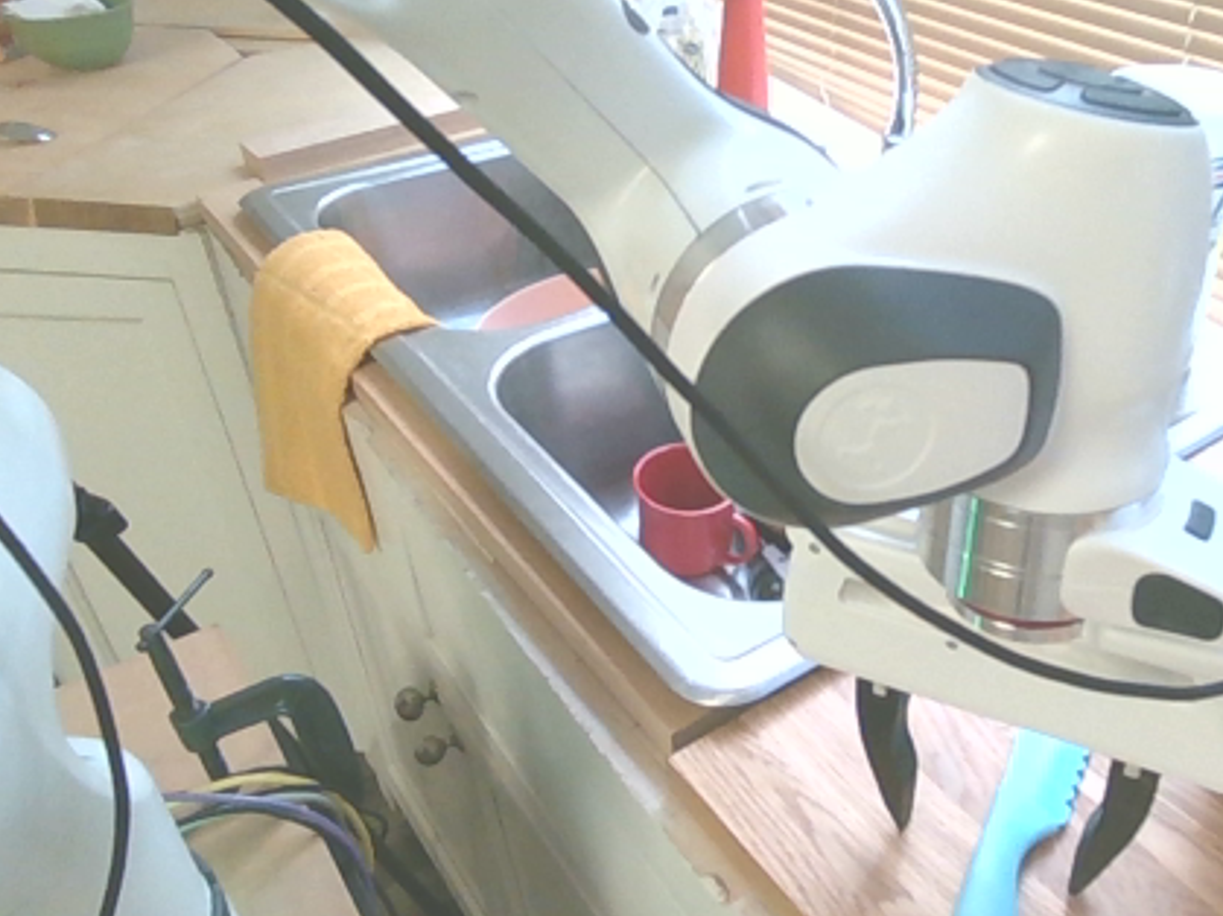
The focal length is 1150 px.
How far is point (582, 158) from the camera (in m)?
0.384
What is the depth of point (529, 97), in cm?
36.4
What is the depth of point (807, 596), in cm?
47.9
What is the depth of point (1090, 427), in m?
0.362
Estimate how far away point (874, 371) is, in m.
0.309
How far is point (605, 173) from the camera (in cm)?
39.0
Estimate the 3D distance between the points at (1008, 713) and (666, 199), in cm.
24.0
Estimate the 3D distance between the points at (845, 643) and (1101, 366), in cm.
18.6
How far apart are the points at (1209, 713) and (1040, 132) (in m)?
0.222
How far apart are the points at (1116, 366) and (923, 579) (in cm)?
13.2
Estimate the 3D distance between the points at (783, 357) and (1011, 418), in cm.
7.1
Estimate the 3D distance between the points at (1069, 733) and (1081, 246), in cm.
21.1
